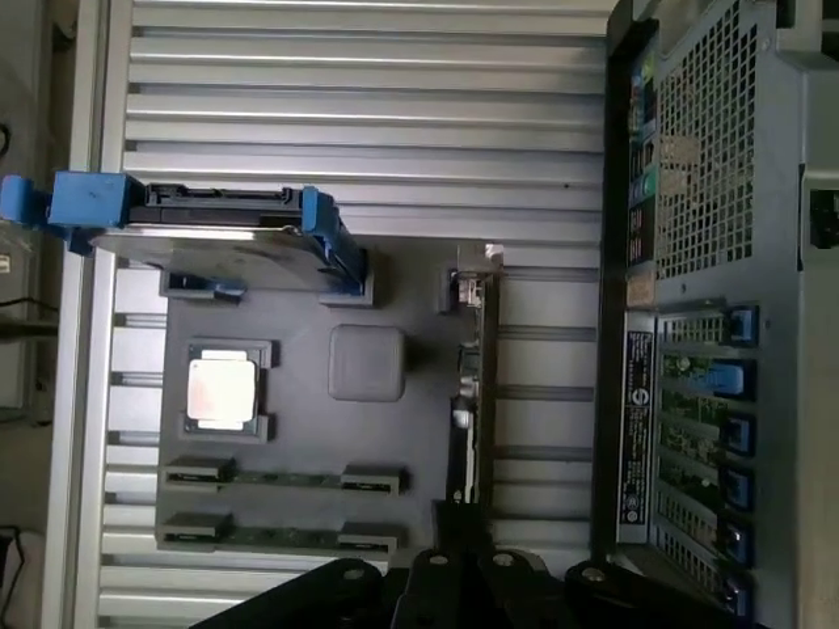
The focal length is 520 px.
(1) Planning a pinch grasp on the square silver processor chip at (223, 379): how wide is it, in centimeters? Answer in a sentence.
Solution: Width-wise, the square silver processor chip at (223, 379) comes in at 4.2 cm.
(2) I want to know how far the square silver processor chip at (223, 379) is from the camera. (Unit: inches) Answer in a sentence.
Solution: Looking through the camera, the square silver processor chip at (223, 379) is about 12.6 in away.
